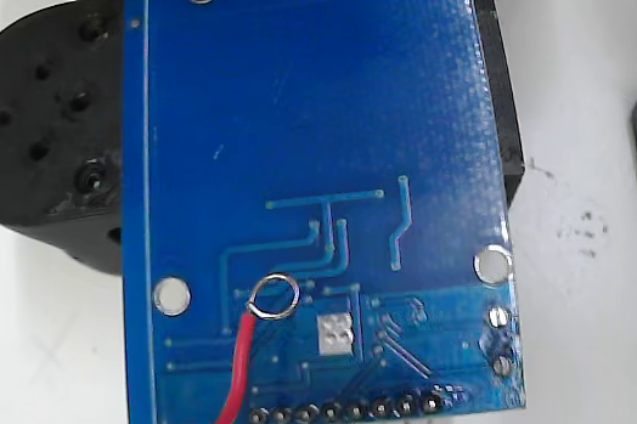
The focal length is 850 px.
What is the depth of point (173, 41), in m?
0.193
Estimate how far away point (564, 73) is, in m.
0.258
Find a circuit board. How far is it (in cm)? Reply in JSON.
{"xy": [310, 140], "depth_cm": 18.4}
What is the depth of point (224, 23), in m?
0.192
